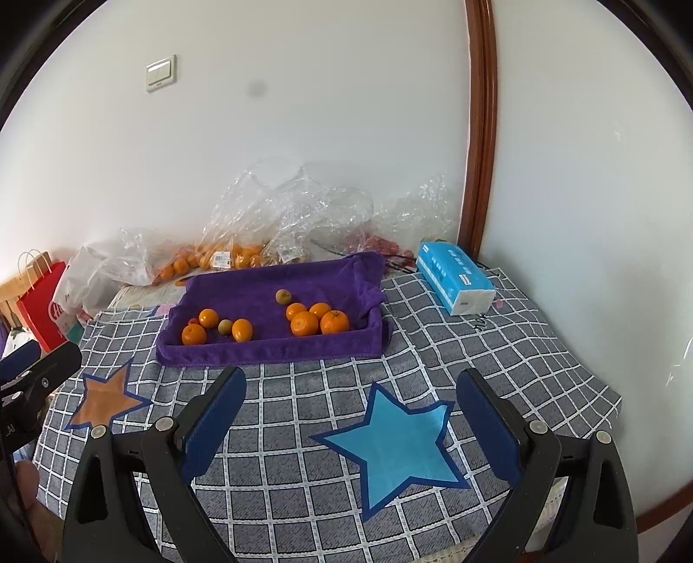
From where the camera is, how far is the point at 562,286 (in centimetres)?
41.3

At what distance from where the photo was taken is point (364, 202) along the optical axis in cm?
46.8

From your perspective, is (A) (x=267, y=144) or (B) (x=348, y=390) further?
(A) (x=267, y=144)

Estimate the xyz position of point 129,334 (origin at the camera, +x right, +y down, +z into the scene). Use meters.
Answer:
(-0.427, 0.077, 0.378)

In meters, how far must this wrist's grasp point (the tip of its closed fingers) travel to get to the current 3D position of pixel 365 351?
0.23

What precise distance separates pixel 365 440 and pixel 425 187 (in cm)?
53.1

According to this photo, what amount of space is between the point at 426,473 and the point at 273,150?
658 mm

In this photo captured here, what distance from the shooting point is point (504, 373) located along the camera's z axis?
0.32 m

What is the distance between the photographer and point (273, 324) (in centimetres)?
41.3

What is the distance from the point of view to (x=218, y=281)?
47.6 centimetres

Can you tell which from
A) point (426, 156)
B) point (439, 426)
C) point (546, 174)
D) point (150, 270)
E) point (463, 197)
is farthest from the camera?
point (463, 197)

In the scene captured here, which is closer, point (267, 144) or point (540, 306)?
point (540, 306)

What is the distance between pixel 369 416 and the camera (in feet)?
0.94

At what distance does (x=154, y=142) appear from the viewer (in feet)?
1.45

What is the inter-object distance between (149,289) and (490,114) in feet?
3.06

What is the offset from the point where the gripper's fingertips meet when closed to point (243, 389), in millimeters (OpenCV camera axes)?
(-48, 4, -25)

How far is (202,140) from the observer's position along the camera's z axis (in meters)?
0.48

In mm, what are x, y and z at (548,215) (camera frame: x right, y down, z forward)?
(406, -164, 423)

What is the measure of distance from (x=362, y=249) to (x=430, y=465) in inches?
16.83

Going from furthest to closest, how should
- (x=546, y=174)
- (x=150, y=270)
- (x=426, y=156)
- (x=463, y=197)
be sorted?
(x=463, y=197)
(x=426, y=156)
(x=150, y=270)
(x=546, y=174)

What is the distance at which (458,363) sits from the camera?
1.124 feet

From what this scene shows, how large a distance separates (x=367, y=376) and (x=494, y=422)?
27.4 cm

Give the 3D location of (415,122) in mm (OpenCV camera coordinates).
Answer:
(157, -422, 542)

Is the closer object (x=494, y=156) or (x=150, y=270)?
(x=150, y=270)

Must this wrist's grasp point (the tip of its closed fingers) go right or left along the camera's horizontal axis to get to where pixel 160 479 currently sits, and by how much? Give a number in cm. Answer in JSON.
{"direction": "left", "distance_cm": 4.9}

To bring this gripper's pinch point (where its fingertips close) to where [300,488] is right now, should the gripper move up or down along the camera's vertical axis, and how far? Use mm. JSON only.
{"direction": "down", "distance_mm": 157}

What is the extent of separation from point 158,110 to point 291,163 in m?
0.39
